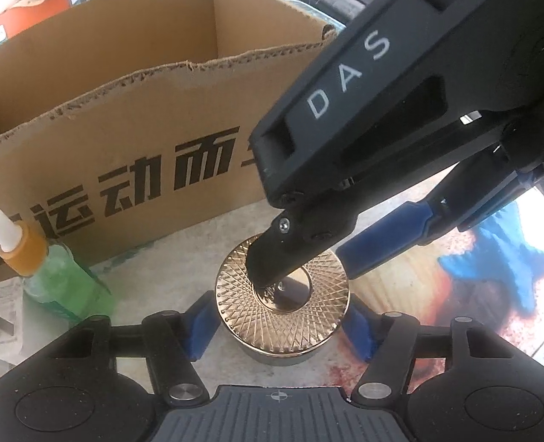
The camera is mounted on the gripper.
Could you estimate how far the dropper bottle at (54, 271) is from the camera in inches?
4.6 inches
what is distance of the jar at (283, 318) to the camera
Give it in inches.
4.6 inches
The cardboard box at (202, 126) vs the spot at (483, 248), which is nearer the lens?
The cardboard box at (202, 126)
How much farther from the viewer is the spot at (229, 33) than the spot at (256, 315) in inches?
5.1 inches
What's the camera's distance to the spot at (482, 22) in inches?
1.3 inches
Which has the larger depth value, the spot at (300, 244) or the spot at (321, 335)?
The spot at (321, 335)
